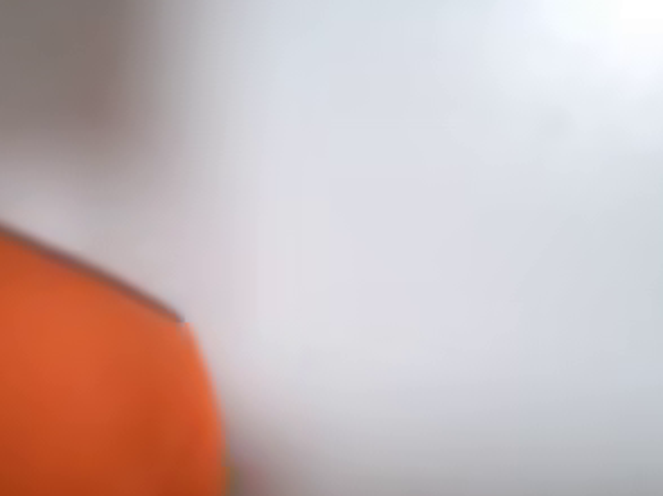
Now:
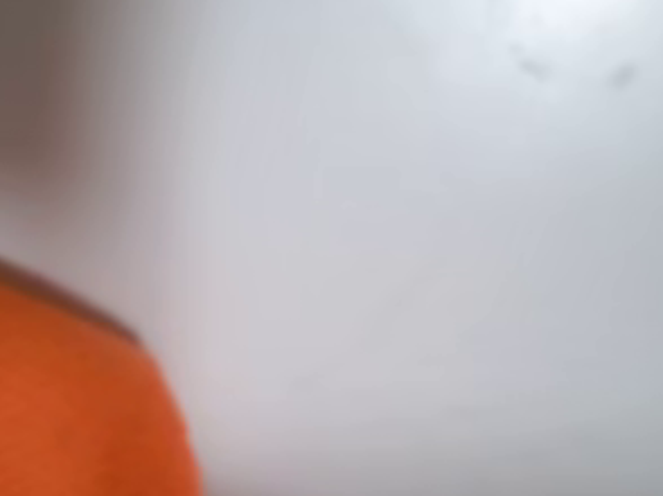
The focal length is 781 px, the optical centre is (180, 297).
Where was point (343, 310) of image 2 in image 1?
[345, 297]
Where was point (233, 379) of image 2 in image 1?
[255, 351]
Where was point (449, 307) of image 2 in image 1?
[431, 298]
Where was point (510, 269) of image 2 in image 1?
[480, 268]
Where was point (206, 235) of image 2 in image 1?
[236, 234]
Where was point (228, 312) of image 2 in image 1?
[253, 296]
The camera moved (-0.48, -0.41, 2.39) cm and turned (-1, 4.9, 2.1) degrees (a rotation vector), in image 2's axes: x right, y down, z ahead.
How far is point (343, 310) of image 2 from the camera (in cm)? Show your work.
Match in image 1: (345, 297)
Lens distortion: small
With the camera's turn undone = (345, 297) rotated by (1, -4.9, -2.1) degrees = (276, 279)
Shift in x = 276 - 343 = -67 px
Pixels from centre = 276 - 180 = 96 px
Depth = (focal length * move right - pixels from centre * move ahead) / shift = (781 * (-0.48) - 96 * 2.39) / (-67) = (-374.88 - 229.44) / (-67) = -604.32 / (-67) = 9.0 cm
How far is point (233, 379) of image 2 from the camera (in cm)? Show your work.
Match in image 1: (255, 351)
Lens distortion: small
With the camera's turn undone = (255, 351) rotated by (1, -4.9, -2.1) degrees = (190, 336)
Shift in x = 190 - 233 = -43 px
Pixels from centre = 190 - 180 = 10 px
Depth = (focal length * move right - pixels from centre * move ahead) / shift = (781 * (-0.48) - 10 * 2.39) / (-43) = (-374.88 - 23.9) / (-43) = -398.78 / (-43) = 9.3 cm
